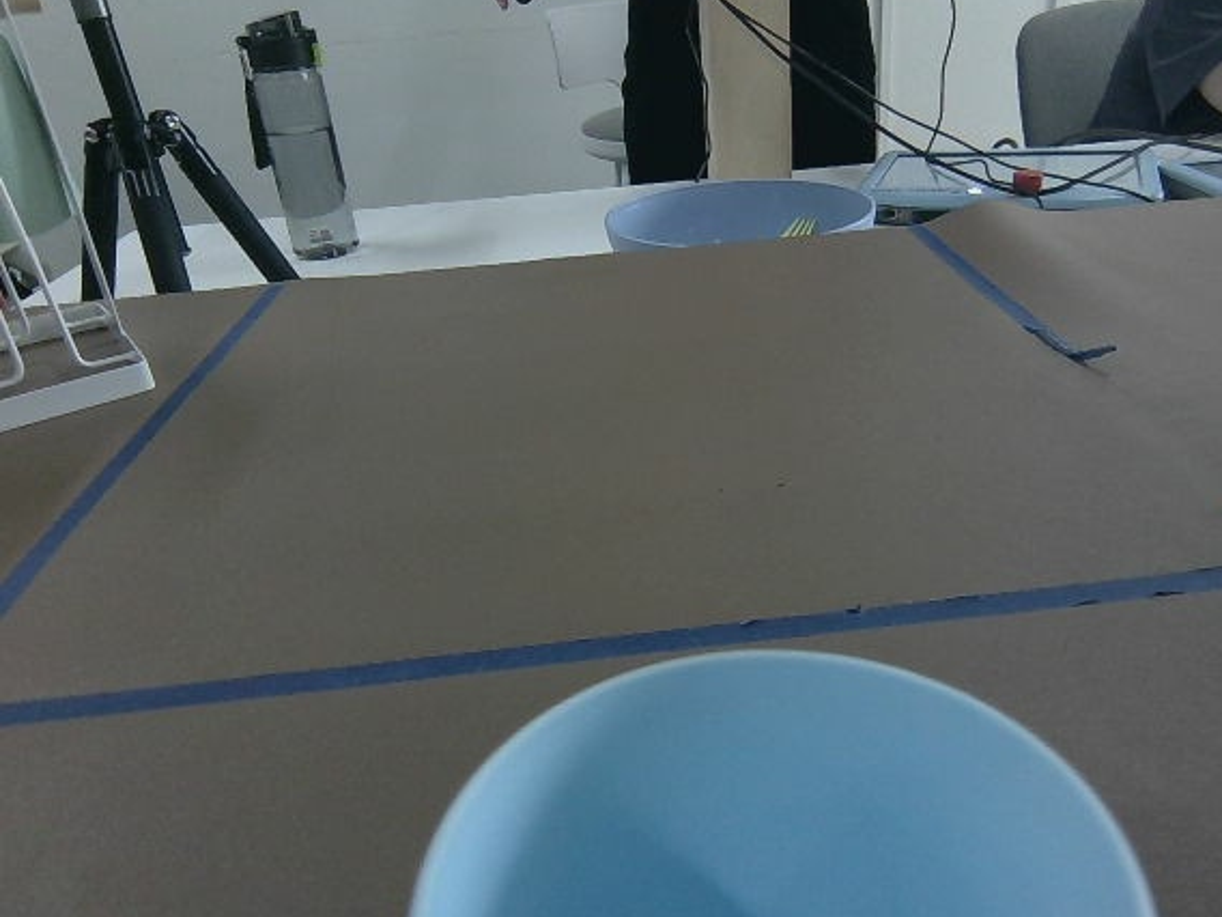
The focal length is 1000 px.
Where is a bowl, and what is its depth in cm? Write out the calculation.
Pixel: (715, 209)
Edge pixels: (605, 222), (873, 198)
Span in pixels = √((873 − 605)² + (222 − 198)²) = 269 px
True span ≈ 19.8 cm
Distance from the camera = focal length × true span ÷ span in pixels = 1000 × 19.8 ÷ 269 = 73.6 cm
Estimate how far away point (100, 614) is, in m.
0.316
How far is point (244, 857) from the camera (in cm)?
22.6
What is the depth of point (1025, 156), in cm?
112.3
